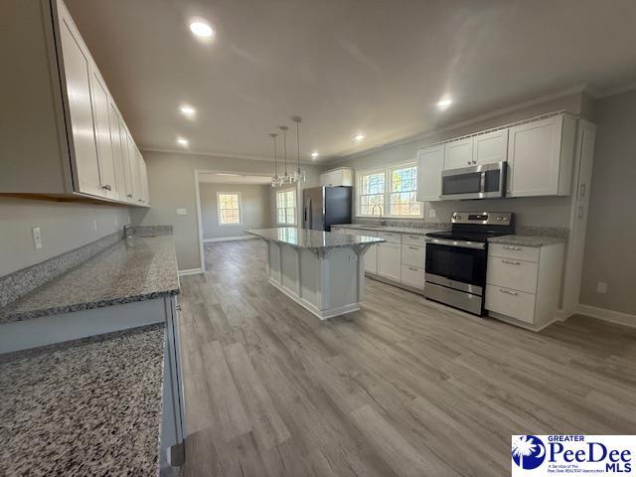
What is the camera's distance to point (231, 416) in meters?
1.64

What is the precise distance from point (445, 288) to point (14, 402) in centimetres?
356

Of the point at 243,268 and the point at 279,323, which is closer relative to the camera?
the point at 279,323

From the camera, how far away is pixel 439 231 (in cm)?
401

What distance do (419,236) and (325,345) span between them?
83.2 inches

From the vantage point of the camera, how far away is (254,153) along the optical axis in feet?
17.7

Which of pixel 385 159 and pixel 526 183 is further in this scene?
pixel 385 159

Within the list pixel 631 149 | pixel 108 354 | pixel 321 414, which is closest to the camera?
pixel 108 354

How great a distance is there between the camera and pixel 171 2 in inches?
59.4

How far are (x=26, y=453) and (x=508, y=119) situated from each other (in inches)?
173

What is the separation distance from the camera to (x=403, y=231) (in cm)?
393

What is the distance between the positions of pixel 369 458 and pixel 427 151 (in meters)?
3.69

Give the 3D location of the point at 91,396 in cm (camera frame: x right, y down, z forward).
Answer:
(-63, 44, 73)

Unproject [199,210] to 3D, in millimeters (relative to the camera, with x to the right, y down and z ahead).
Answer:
(-2366, -564, 5191)

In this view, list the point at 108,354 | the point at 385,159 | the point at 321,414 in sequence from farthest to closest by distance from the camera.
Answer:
the point at 385,159 > the point at 321,414 > the point at 108,354

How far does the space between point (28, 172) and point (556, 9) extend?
291 centimetres

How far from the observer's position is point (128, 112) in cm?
311

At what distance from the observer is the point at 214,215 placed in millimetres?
9961

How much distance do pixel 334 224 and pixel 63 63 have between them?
15.5ft

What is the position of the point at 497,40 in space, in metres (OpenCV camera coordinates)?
(1.30, -1.43, 1.88)

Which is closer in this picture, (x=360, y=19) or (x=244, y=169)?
(x=360, y=19)

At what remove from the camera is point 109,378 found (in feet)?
2.65

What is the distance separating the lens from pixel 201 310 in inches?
129
